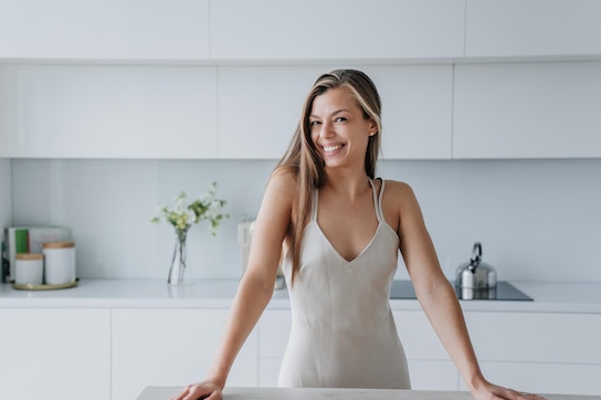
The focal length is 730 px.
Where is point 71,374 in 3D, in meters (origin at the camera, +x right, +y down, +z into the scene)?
(-0.90, 0.69, 2.87)

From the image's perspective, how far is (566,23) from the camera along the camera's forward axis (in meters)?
2.84

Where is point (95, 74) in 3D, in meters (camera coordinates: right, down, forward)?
(-0.85, -0.52, 3.04)

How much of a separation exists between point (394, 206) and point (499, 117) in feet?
4.10

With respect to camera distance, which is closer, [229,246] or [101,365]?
[101,365]

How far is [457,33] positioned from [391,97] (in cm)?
36

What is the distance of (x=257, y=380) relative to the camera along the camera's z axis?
2.87m

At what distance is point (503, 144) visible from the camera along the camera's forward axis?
298 centimetres

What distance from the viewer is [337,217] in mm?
1876

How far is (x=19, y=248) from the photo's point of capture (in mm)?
3203

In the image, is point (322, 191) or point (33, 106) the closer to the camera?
point (322, 191)

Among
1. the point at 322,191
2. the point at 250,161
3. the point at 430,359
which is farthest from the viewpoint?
the point at 250,161

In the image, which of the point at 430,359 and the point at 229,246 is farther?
the point at 229,246

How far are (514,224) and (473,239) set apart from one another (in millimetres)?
193

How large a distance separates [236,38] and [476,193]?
4.25 ft

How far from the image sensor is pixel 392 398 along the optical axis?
1505mm

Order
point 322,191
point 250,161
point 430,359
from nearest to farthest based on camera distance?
point 322,191 < point 430,359 < point 250,161

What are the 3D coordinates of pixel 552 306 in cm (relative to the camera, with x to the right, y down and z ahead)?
(96, 40, 279)

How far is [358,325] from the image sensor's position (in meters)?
1.84

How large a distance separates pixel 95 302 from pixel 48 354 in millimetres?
279

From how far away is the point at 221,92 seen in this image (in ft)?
9.92

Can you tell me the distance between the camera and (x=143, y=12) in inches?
114

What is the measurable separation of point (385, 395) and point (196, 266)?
6.53ft
